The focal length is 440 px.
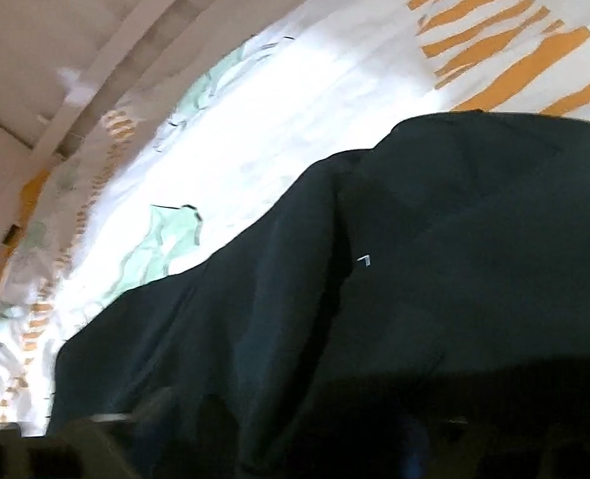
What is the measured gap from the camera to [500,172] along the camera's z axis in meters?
0.150

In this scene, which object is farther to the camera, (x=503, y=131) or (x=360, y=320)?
(x=503, y=131)

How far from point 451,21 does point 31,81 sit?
1.297m

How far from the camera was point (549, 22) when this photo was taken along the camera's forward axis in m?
0.213

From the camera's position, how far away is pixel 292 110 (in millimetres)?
414

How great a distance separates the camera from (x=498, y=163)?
0.500 feet

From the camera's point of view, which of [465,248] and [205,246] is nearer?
[465,248]

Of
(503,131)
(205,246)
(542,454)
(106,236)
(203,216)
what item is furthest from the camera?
(106,236)

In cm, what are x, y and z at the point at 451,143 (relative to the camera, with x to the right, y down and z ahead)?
(6.3, -4.0, 17.0)

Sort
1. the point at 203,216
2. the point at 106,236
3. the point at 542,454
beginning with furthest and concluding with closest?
1. the point at 106,236
2. the point at 203,216
3. the point at 542,454

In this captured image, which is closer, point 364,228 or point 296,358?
point 296,358

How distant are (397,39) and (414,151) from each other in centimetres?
20.9

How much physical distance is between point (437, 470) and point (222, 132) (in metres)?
0.481

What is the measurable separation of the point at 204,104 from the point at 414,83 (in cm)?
44.1

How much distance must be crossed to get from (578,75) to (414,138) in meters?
0.095

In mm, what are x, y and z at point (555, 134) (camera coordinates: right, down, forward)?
(99, -43, 145)

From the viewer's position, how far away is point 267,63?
51.0 cm

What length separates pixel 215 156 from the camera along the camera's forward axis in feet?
1.624

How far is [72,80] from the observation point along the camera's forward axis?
114.0 centimetres

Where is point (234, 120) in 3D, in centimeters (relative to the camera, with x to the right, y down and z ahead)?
(-6.8, -13.8, 49.5)

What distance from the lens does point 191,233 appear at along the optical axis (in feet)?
1.415

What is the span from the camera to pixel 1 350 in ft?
2.415

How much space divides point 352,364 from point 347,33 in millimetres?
380
